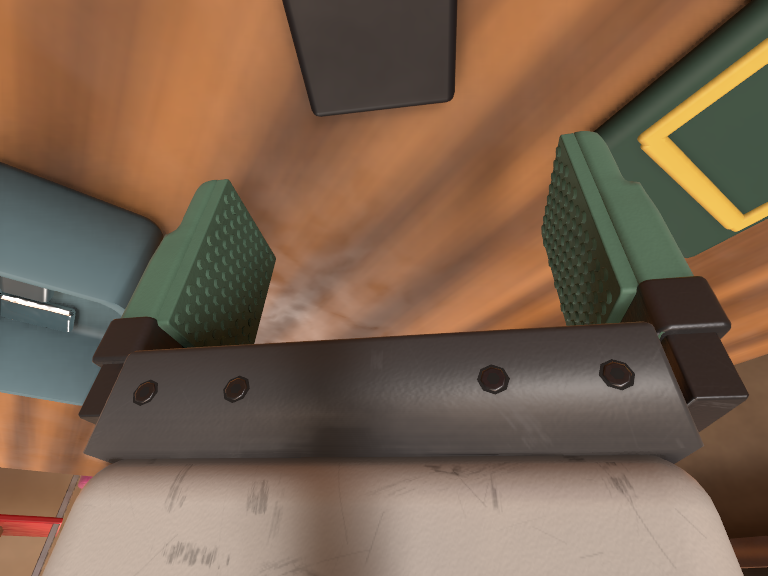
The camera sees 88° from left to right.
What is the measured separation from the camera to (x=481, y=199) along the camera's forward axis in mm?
181

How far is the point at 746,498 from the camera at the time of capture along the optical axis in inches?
29.58

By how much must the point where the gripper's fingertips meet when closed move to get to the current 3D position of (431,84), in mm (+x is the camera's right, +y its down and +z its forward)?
(13, -41, 2)

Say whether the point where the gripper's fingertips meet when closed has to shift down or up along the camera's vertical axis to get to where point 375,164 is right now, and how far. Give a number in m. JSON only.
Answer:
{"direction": "up", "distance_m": 0.025}

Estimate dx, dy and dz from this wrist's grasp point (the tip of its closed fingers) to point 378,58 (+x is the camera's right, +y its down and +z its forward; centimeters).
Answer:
(-0.5, -4.5, -0.4)

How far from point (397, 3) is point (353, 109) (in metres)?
0.03

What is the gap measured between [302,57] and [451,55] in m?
0.05

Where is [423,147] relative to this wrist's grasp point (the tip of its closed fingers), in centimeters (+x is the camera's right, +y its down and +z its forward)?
(1.3, -3.0, 3.0)

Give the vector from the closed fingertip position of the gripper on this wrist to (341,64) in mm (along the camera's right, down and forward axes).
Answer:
(-16, -44, -3)

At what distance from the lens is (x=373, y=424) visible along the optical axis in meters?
0.06

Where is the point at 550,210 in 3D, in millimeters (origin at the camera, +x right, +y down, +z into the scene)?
(50, -23, 119)

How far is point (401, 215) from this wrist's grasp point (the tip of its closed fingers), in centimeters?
6.0

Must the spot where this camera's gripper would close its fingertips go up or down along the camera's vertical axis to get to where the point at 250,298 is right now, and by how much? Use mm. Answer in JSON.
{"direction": "down", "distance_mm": 30}

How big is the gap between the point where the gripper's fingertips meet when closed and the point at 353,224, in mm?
66

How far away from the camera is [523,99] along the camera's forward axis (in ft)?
0.47

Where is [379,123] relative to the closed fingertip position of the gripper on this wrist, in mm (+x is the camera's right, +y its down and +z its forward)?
(-5, -36, 22)

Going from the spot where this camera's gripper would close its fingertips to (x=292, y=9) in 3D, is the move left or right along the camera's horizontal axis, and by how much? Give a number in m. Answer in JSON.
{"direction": "left", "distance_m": 0.029}

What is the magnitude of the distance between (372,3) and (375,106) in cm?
3.0

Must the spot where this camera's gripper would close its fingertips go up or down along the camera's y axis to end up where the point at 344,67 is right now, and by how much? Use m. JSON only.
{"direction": "up", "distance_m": 0.044}

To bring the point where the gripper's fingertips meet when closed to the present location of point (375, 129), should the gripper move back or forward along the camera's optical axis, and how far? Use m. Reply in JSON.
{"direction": "forward", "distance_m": 0.024}
